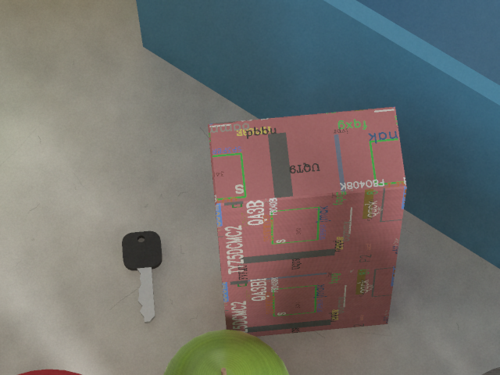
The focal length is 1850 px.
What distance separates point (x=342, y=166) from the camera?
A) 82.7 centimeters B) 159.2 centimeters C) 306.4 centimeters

A

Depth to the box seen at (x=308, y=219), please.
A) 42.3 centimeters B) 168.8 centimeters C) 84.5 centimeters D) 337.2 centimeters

C

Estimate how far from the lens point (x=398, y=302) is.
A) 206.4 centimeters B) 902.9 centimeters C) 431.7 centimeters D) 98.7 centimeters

D

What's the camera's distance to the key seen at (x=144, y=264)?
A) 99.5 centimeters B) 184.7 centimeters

A

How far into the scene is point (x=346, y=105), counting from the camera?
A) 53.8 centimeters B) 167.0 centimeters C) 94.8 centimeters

C

